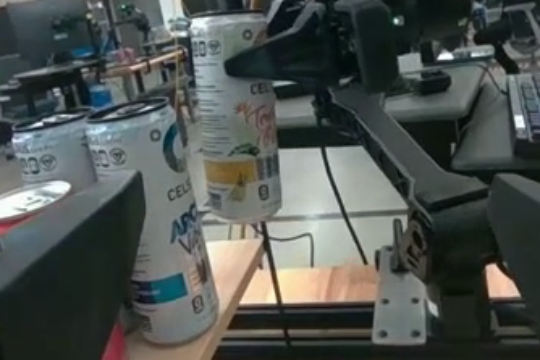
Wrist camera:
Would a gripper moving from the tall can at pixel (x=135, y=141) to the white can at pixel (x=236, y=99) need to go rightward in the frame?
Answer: Yes.
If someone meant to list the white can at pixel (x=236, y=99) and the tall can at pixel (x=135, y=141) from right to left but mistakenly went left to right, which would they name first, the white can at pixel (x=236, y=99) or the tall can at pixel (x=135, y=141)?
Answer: The tall can.
